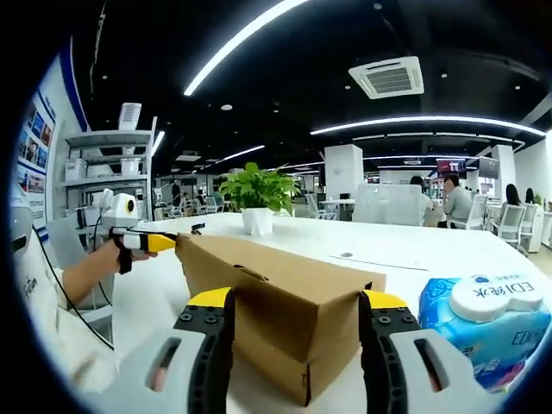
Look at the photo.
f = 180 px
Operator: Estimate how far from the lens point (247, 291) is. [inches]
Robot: Approximately 4.4 inches.
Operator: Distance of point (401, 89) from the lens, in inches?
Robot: Estimated at 71.3 inches.
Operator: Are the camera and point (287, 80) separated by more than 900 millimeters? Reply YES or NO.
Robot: YES.
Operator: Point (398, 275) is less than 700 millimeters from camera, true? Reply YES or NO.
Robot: YES.
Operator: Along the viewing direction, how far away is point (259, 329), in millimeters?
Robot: It's roughly 104 millimeters from the lens.
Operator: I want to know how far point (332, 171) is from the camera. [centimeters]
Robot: About 522.8 centimeters from the camera.
